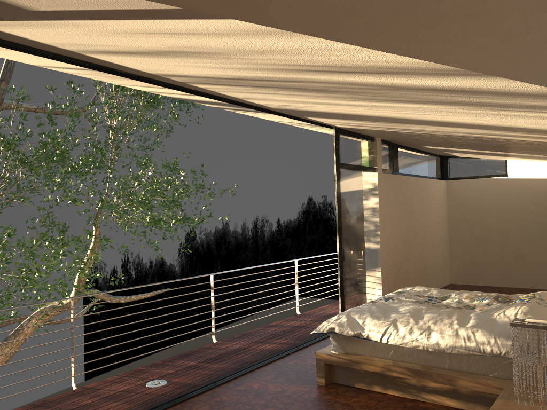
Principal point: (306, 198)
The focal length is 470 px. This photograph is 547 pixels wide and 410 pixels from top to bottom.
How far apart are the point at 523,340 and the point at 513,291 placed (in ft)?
20.4

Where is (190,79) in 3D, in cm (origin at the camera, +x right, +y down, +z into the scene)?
(-85, -86, 344)

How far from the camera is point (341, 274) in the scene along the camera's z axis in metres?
5.73

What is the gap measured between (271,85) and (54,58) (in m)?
1.41

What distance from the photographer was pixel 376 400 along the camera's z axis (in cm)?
359

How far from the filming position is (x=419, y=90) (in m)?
2.99

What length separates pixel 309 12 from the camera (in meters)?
1.84

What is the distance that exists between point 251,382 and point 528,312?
90.6 inches

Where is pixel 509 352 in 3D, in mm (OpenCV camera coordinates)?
(1363, 1038, 3166)

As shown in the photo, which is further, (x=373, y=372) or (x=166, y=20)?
(x=373, y=372)

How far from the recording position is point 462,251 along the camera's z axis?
890 cm

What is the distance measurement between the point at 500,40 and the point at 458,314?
231cm

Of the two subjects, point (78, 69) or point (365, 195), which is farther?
point (365, 195)

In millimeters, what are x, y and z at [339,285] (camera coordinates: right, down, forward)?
(397, 1058, 5713)

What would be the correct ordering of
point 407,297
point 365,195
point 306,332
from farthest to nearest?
1. point 365,195
2. point 306,332
3. point 407,297

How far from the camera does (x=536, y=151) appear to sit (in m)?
6.33

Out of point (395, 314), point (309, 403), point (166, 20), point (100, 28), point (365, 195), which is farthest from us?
point (365, 195)

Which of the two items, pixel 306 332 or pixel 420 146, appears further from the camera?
pixel 420 146

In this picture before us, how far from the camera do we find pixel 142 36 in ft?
7.62

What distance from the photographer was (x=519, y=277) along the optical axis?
8.33 metres

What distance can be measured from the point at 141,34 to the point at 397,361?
289 cm

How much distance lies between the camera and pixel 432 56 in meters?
2.21

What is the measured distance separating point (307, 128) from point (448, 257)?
4.23 metres
